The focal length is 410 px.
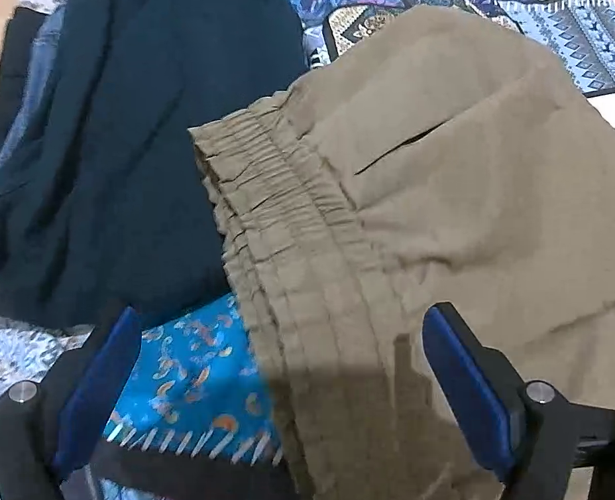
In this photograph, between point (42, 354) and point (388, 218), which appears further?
point (42, 354)

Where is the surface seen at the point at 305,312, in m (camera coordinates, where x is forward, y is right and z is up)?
(0.155, -0.001, -0.024)

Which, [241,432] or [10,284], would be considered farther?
[10,284]

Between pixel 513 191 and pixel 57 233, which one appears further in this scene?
pixel 57 233

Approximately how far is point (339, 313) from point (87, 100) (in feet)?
0.695

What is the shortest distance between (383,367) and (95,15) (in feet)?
0.947

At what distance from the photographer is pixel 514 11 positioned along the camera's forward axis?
351mm

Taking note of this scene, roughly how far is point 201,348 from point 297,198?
0.368 feet

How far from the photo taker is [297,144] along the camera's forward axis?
20.2 centimetres

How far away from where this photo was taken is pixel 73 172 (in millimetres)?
222

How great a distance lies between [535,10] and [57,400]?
51.4cm

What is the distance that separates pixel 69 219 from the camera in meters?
0.219

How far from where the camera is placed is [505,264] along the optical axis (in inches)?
6.57

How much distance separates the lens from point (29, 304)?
0.675 feet

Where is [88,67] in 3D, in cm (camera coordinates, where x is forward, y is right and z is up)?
(22.8, -14.9, 12.1)

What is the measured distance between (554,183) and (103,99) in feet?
0.913

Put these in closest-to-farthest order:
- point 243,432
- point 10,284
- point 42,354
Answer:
point 243,432
point 10,284
point 42,354

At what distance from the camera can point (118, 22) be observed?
9.58 inches

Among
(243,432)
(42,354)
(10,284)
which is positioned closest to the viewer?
(243,432)

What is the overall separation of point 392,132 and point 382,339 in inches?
4.02

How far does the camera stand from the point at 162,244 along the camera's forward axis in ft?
0.757

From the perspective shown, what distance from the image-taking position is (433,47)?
218mm

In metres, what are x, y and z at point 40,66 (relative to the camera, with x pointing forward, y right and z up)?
(0.237, -0.202, 0.134)
